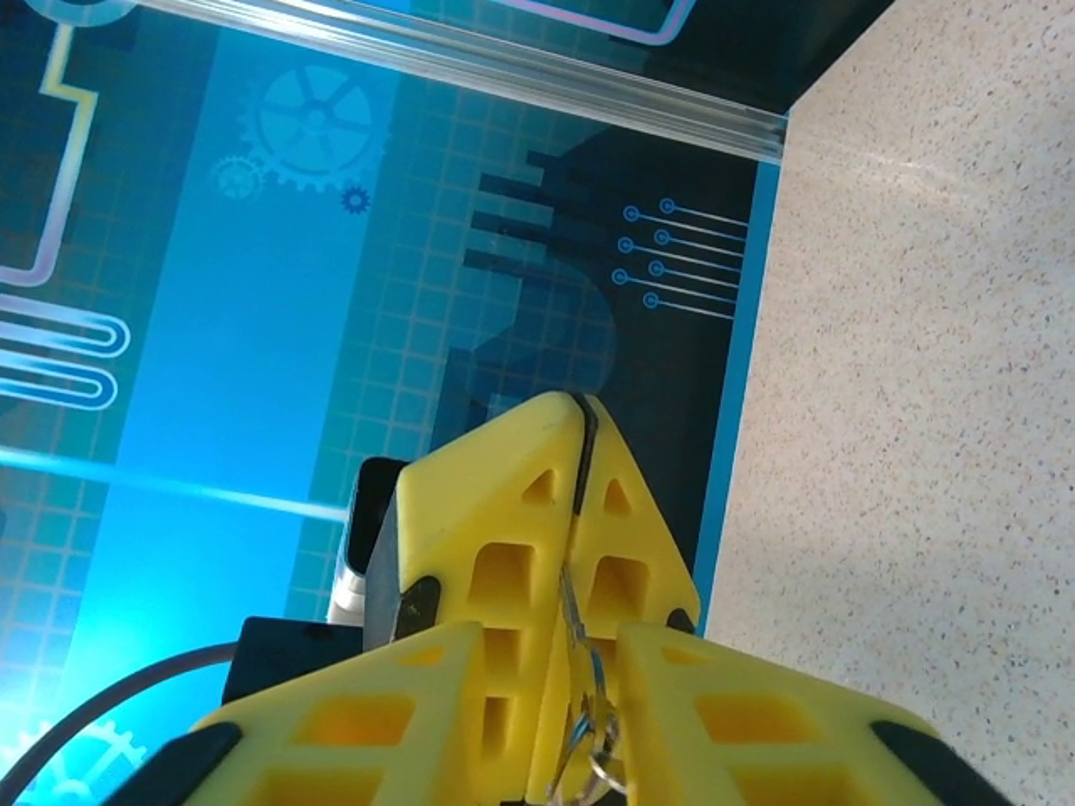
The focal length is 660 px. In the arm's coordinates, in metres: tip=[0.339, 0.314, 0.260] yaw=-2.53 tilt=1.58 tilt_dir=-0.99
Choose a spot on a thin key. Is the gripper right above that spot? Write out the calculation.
Thin key: pixel (570, 601)
Going straight down, the gripper lands at: (549, 653)
Gap right in the picture ≈ 0.001 m
Gap up in the picture ≈ 0.010 m
Picture right, in the arm's axes = (cos(yaw), sin(yaw)) = (cos(-2.53), sin(-2.53)) = (-0.819, -0.574)
Picture up, in the arm's axes = (-sin(yaw), cos(yaw)) = (0.574, -0.819)
Move = gap right × picture right + gap up × picture up = 0.001 × (-0.819, -0.574) + 0.010 × (0.574, -0.819) = (0.005, -0.009) m
New position = tip + move = (0.339, 0.314) + (0.005, -0.009) = (0.344, 0.305) m
Distance to move = √(0.005² + (-0.009)²) = 0.010 m
Lined up (within 0.02 m)? 0.010 < 0.02, so yes
